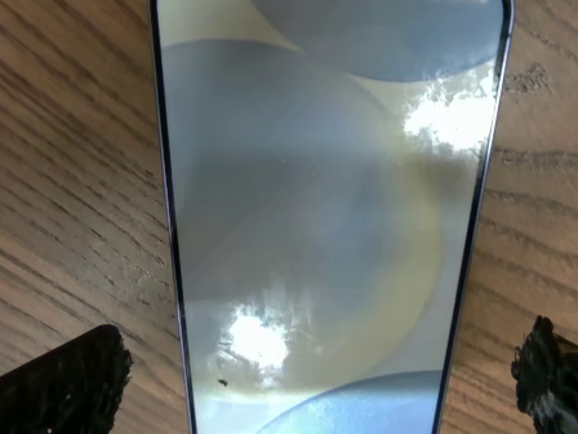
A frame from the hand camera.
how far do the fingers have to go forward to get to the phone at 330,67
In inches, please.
0.9 inches
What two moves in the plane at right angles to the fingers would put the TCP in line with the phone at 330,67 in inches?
right by 0.0 inches; up by 2.3 inches
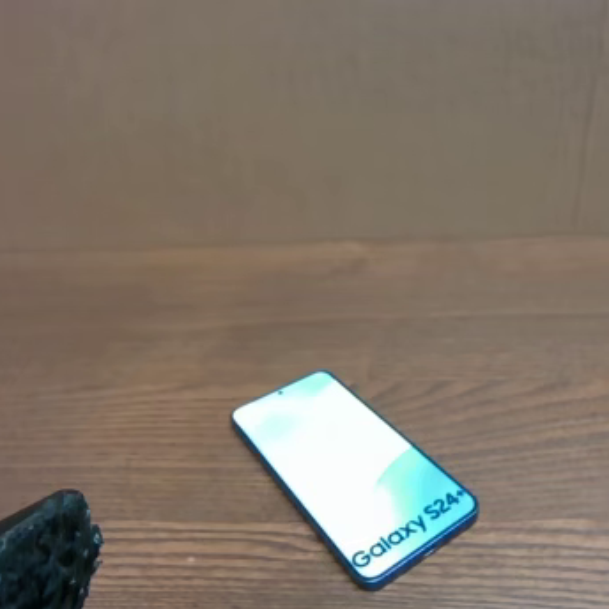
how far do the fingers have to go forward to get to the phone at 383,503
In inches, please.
6.2 inches
